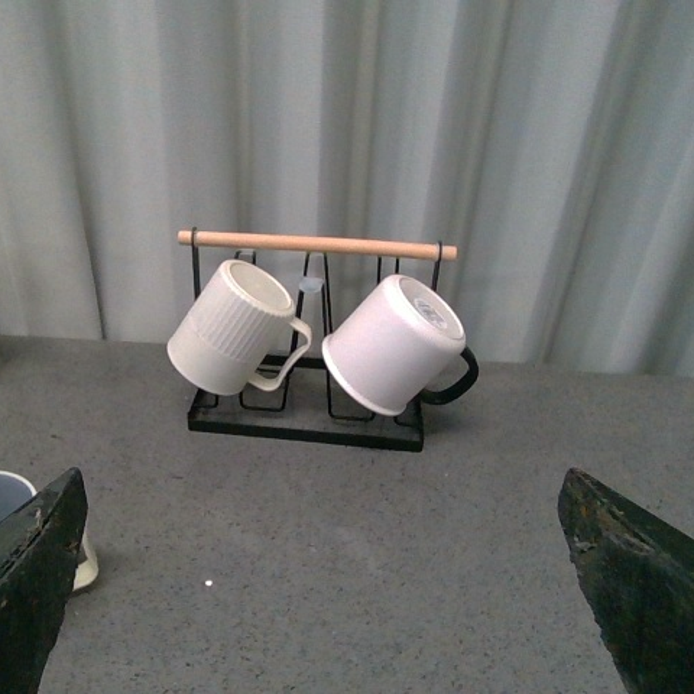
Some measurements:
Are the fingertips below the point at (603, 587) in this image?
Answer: no
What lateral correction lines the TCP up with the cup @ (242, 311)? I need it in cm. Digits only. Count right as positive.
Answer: -2.7
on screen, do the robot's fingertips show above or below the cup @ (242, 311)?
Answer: below
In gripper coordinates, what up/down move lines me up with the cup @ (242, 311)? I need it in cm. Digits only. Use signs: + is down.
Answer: 13.6
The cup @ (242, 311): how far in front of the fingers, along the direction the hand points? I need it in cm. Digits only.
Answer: 34.9
